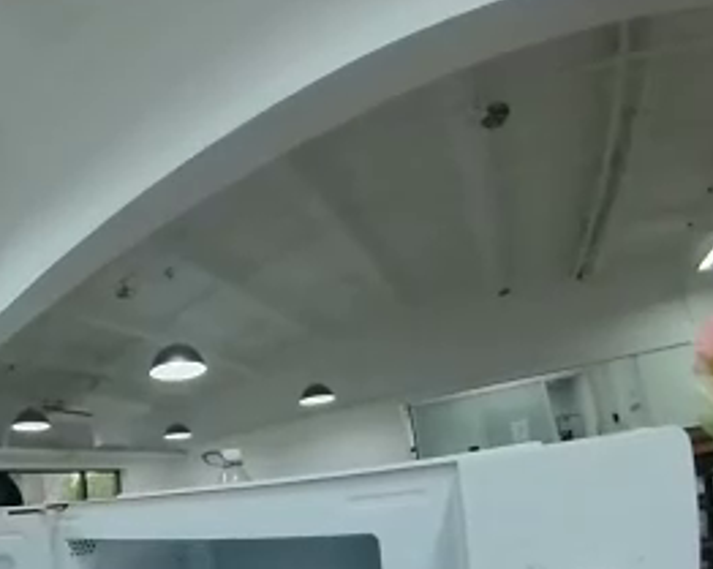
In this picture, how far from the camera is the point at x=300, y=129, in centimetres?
145.2 cm

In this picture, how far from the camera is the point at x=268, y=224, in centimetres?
337.7 cm

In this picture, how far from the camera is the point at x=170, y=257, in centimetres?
331.4 cm

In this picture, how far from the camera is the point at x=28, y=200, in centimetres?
195.5 cm

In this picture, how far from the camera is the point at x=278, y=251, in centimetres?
368.4 cm

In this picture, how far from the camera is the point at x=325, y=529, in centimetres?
19.9 cm

